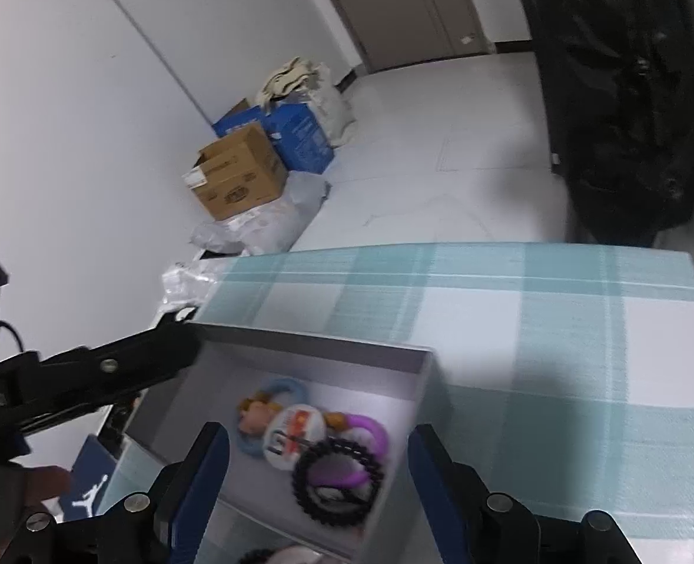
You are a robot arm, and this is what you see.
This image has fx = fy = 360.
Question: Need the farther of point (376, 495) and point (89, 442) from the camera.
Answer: Point (89, 442)

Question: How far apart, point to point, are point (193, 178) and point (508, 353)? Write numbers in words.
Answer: Forty-four inches

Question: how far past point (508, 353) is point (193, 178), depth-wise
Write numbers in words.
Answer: Thirty-four inches

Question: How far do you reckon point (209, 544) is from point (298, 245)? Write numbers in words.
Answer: Thirty-nine inches

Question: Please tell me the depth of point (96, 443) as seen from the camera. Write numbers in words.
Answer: Twenty-nine inches

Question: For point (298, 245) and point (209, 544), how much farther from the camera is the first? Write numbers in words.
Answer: Thirty-eight inches

